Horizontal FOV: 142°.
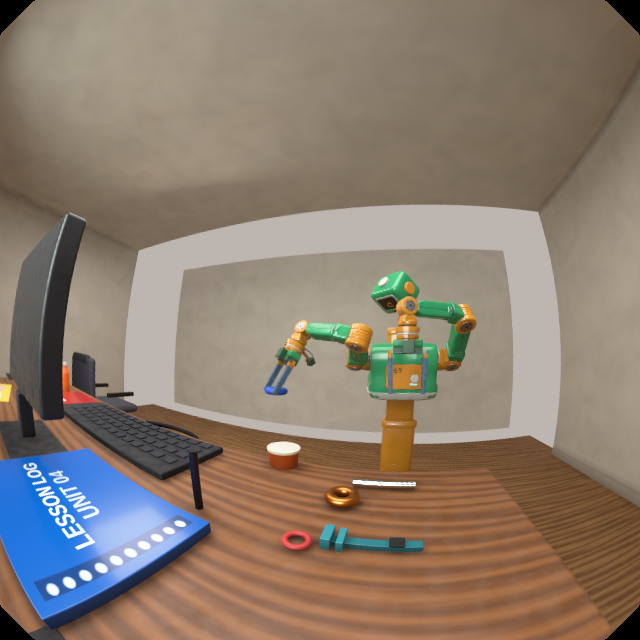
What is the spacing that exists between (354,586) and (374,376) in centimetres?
69.4

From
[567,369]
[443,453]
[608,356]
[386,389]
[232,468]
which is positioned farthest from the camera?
[443,453]

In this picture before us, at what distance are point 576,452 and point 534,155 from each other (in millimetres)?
2711

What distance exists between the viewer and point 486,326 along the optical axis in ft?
10.655

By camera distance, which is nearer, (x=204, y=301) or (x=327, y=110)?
(x=327, y=110)

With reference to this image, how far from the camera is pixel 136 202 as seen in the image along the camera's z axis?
230.0 centimetres

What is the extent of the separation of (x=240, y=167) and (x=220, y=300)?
289.9 cm

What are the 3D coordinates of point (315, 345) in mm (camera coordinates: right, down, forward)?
(-68, 385, 3890)

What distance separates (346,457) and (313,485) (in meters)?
2.181

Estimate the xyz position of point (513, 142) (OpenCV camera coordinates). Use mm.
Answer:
(1554, -1426, 1306)

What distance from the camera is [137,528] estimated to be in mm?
269

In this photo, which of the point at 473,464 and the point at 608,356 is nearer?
the point at 608,356

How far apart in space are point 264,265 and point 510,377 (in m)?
4.376

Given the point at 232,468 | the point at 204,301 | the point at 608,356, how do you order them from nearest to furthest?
the point at 232,468 < the point at 608,356 < the point at 204,301

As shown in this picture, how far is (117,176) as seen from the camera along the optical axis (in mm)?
1771

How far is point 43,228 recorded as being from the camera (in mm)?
1850

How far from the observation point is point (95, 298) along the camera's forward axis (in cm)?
287.3

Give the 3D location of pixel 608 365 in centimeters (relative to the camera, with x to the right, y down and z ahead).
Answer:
(233.7, 36.9, 111.5)

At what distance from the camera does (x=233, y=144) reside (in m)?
1.694

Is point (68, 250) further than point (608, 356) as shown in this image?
No

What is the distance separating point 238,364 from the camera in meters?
4.194

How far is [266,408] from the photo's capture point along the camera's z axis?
12.966ft

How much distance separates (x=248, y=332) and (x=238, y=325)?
243 millimetres
